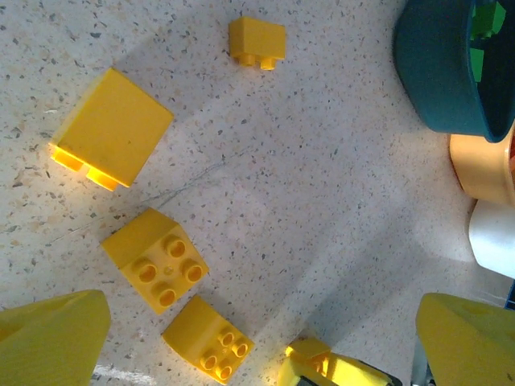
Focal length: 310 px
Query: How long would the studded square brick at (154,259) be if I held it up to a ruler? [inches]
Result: 1.8
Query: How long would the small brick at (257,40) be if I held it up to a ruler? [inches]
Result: 1.3
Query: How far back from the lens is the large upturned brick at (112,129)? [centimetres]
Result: 12.5
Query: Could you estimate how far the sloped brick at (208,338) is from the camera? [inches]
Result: 7.3
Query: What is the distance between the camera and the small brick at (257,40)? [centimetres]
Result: 17.9
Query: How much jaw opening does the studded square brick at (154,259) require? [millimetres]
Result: 31
